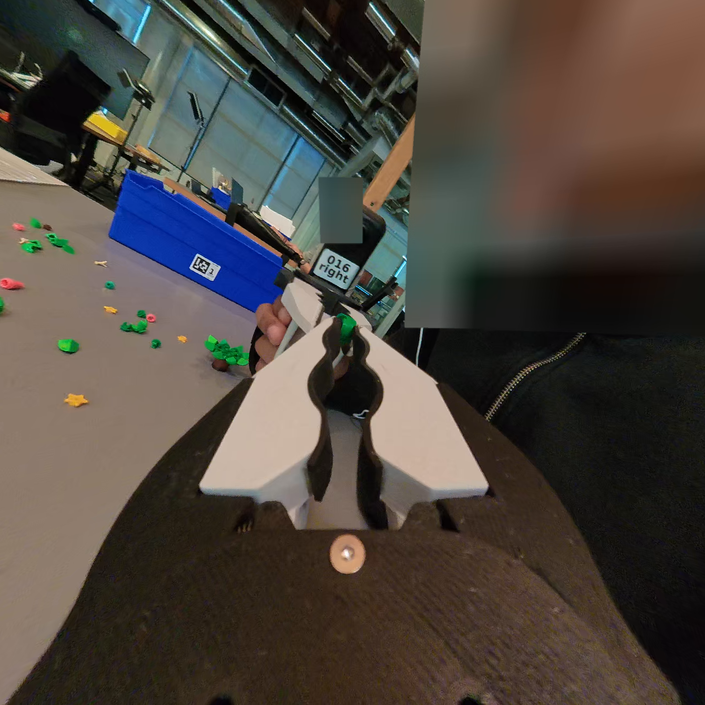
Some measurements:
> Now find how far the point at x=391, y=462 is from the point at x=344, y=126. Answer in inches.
222.3 inches
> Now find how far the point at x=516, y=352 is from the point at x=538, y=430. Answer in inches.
2.6 inches
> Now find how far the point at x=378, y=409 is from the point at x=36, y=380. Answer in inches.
8.4 inches
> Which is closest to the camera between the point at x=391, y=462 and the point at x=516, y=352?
the point at x=391, y=462
